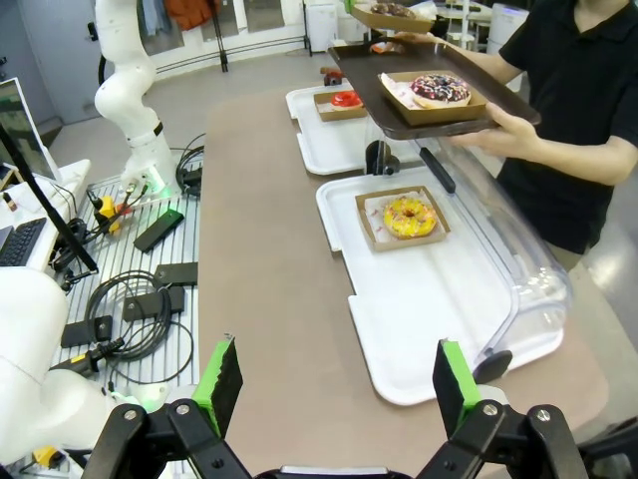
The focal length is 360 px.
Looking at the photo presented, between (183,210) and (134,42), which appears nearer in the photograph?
(134,42)

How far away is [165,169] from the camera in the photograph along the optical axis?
1.008 meters

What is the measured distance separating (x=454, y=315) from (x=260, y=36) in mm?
4231

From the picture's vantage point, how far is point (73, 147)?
294.9 cm

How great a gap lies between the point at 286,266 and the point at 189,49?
4.099 meters

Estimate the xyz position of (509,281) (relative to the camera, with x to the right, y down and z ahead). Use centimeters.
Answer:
(20.0, 3.7, 34.4)

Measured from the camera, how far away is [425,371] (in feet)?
1.512

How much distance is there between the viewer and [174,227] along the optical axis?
0.931 m

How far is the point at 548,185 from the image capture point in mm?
646

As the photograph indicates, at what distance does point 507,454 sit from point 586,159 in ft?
1.761

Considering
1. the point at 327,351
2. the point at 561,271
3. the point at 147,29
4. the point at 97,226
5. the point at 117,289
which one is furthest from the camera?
the point at 147,29

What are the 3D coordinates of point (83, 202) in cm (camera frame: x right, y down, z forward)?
(-82.4, -15.7, 106.2)

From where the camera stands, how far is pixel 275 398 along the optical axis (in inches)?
18.12

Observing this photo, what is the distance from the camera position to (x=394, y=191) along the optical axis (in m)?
0.680

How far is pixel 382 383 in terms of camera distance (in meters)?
0.438

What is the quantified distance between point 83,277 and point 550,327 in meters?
0.960

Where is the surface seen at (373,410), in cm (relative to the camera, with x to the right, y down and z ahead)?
(7.0, 21.5, 43.9)

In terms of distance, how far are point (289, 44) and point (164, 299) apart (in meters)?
4.062

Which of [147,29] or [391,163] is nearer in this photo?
[391,163]

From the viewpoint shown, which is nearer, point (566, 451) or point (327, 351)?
point (566, 451)

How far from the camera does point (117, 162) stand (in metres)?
2.580

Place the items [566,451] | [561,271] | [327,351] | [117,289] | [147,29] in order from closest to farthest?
[566,451]
[561,271]
[327,351]
[117,289]
[147,29]

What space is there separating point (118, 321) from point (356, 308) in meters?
0.562
